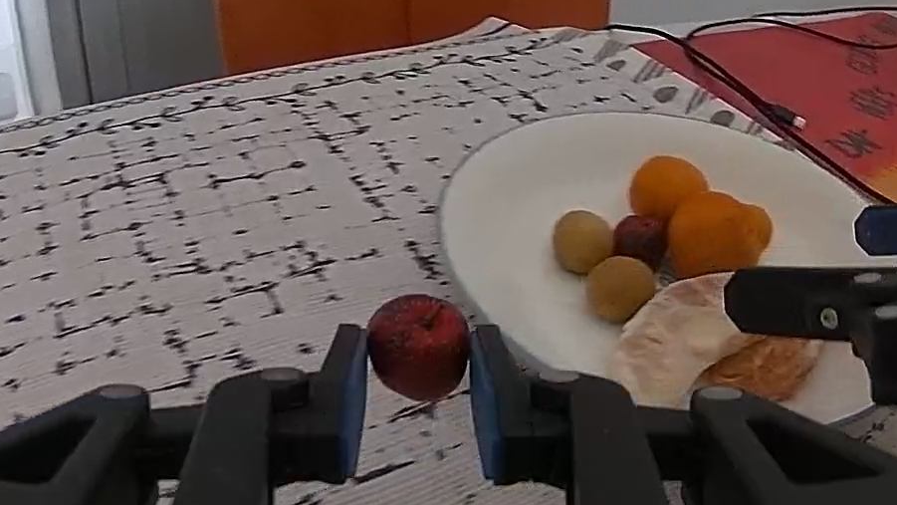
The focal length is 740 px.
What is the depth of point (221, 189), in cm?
35.0
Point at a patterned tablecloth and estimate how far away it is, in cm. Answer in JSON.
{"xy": [33, 220], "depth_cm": 31.8}
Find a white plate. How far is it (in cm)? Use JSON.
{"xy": [511, 190], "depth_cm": 32.0}
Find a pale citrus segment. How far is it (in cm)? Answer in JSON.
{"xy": [675, 335], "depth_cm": 24.8}
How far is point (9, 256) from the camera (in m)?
0.295
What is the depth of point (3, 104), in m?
1.450
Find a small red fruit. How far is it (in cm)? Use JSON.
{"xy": [418, 345], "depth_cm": 13.9}
